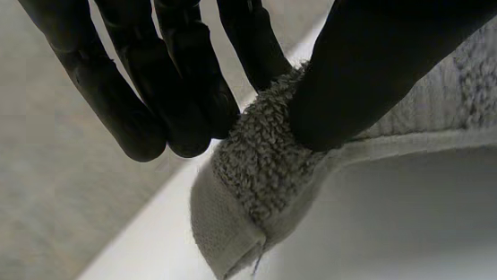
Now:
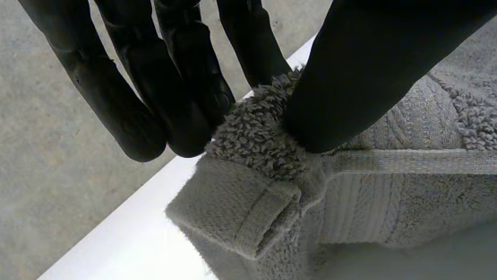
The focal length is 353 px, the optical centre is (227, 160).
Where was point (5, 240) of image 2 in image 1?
[46, 227]
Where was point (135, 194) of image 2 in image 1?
[186, 165]
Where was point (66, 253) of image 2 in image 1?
[115, 239]
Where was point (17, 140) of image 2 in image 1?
[50, 109]
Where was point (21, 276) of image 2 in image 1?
[66, 268]
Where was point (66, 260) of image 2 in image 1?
[117, 246]
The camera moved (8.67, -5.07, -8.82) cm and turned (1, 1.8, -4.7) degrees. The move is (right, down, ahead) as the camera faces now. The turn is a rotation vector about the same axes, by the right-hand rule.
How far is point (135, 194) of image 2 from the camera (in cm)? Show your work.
In image 1: (186, 165)
Lens distortion: small
Without the rotation = (186, 165) rotated by (-1, -1.8, 4.7) degrees = (174, 167)
Shift in x = 174 - 135 = 39 px
Pixels from centre = 174 - 227 = -53 px
Depth = (focal length × move right - pixels from centre × move ahead) / shift = (353 × 8.67 - (-53) × (-8.82)) / 39 = (3060.51 - 467.46) / 39 = 2593.05 / 39 = 66.5 cm
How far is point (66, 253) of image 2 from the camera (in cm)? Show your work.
In image 1: (115, 239)
Lens distortion: small
Without the rotation = (115, 239) rotated by (-1, -1.8, 4.7) degrees = (96, 236)
Shift in x = 96 - 66 = 30 px
Pixels from centre = 96 - 227 = -131 px
Depth = (focal length × move right - pixels from centre × move ahead) / shift = (353 × 8.67 - (-131) × (-8.82)) / 30 = (3060.51 - 1155.42) / 30 = 1905.09 / 30 = 63.5 cm
